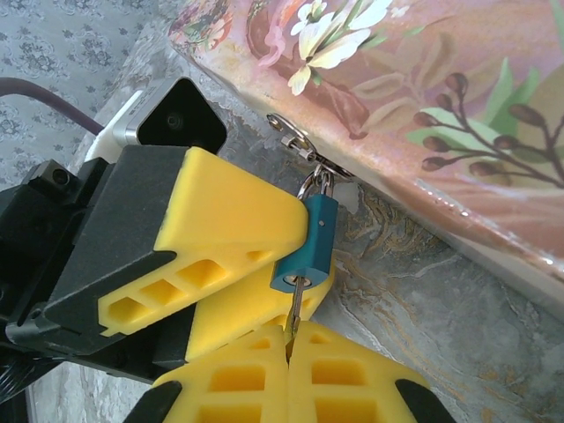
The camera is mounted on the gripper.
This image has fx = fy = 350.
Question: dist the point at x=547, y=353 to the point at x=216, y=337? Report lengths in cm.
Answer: About 10.7 cm, straight-line.

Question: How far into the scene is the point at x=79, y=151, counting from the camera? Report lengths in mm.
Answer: Depth: 549 mm.

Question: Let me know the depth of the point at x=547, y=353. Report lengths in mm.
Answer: Roughly 107 mm.

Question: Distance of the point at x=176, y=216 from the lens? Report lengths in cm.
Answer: It's roughly 8.5 cm from the lens.

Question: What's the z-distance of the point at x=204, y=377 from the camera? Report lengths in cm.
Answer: I'd say 6.7 cm.

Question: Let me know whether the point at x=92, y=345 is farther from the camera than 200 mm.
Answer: No.

